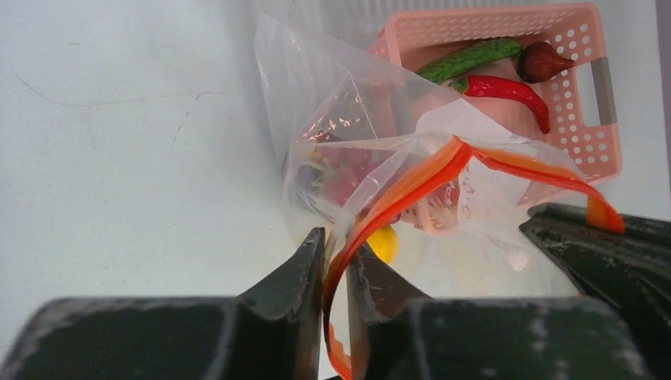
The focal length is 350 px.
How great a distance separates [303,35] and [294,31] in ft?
0.034

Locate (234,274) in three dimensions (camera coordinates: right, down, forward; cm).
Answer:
(-9.8, 8.2, 34.6)

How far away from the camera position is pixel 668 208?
1.952ft

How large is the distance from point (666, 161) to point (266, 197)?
0.679 metres

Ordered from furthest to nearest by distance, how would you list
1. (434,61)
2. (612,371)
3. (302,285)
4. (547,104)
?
(547,104) > (434,61) > (302,285) > (612,371)

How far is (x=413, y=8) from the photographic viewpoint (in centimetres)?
42.1

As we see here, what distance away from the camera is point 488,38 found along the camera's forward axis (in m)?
0.437

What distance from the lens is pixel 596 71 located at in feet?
1.388

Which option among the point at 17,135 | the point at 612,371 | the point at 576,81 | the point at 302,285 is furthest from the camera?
the point at 576,81

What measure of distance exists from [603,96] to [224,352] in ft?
1.743

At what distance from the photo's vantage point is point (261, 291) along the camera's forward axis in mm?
82

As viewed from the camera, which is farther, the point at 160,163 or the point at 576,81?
the point at 576,81

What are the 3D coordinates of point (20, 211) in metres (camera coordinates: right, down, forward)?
(-0.257, 0.018, 0.288)

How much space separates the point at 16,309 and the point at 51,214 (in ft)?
0.262

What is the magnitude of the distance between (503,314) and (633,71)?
2.412 ft

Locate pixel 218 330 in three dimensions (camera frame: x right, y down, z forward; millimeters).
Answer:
(-11, 13, 33)

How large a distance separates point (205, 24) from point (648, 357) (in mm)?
391

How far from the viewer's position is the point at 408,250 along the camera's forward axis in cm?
41.4

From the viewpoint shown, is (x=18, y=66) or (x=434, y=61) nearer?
(x=18, y=66)

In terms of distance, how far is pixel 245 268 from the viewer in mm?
350

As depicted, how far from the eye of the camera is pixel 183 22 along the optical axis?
1.088 feet

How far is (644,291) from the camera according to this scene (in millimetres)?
124

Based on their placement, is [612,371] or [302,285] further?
[302,285]
